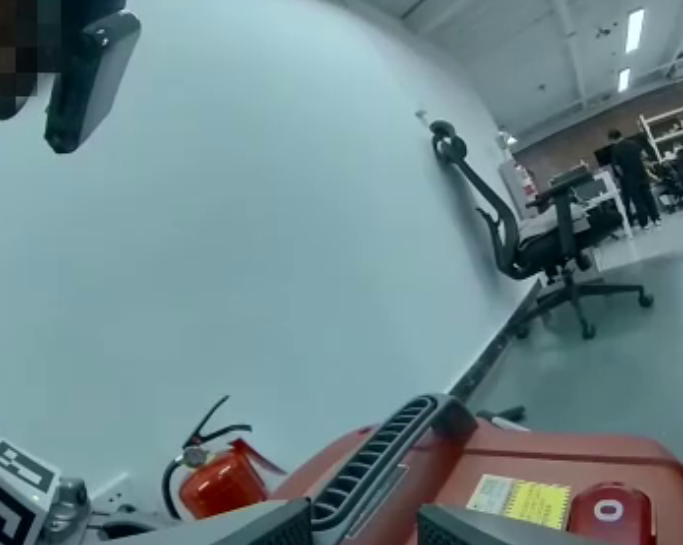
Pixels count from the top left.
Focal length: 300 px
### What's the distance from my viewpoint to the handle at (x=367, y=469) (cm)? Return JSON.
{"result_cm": 11.4}

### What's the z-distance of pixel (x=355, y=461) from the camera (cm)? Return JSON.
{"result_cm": 12.5}

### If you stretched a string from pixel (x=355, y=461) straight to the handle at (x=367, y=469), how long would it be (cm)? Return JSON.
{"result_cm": 1.2}

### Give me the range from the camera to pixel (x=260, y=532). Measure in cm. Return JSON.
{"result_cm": 6.1}

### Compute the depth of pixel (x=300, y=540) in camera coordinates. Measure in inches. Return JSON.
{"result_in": 2.9}

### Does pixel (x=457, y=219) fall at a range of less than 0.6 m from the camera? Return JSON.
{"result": false}

